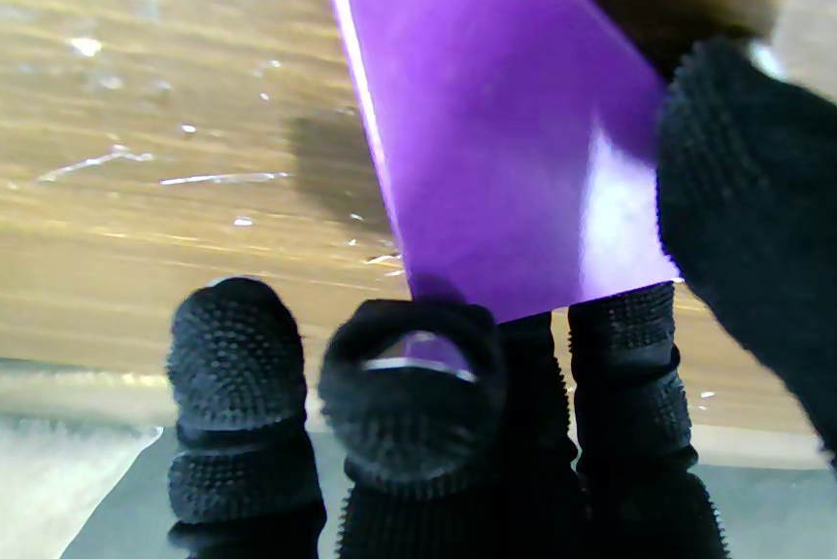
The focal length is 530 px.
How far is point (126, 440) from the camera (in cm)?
35.9
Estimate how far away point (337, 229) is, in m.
0.119
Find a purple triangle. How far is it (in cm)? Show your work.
Pixel: (509, 91)
Edges: (372, 151), (659, 79)
Span in pixels = sqrt((659 - 372)^2 + (151 - 79)^2) = 296 px
Actual span ≈ 4.6 cm
Depth = focal length * actual span / span in pixels = 530 * 4.6 / 296 = 8.2 cm
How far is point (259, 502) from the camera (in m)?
0.111
